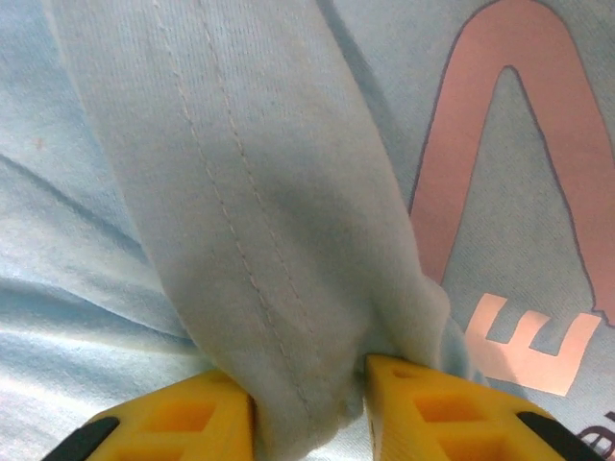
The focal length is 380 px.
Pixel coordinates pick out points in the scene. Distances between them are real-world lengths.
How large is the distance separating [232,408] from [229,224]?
33 millimetres

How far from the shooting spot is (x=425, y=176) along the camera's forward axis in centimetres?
8.3

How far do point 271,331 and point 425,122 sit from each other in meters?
0.054

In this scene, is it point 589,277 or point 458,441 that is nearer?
point 458,441

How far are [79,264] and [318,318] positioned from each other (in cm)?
5.5

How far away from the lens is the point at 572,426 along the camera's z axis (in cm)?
10.3

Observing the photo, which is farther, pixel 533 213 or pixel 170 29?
pixel 533 213

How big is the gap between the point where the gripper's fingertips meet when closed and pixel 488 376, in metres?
0.046

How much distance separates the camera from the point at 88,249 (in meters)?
0.083

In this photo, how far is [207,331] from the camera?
0.250 ft

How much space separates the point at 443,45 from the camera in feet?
0.248

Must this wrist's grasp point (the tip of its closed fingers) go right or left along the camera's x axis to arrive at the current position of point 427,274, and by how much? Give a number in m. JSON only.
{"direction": "right", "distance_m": 0.027}

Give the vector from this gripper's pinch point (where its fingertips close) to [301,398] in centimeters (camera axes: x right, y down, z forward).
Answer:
(-0.3, 0.0, -1.4)

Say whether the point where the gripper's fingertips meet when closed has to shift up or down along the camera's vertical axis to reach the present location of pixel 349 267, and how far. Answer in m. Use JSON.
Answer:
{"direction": "up", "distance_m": 0.028}

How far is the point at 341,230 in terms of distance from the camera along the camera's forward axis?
73 millimetres

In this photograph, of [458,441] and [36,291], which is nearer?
[458,441]

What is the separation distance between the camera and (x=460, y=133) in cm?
8.0

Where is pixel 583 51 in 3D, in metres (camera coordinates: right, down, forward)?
(0.056, -0.037, 0.076)

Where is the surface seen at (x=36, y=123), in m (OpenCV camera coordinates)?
(-0.057, -0.022, 0.078)

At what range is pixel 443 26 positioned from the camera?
0.075 m

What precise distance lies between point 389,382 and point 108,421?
0.169 feet

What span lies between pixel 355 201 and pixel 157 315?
0.053 metres

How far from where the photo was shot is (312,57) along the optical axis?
0.220 ft

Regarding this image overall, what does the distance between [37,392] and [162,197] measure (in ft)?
0.229

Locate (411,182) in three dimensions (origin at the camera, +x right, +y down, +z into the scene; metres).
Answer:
(0.022, -0.010, 0.083)
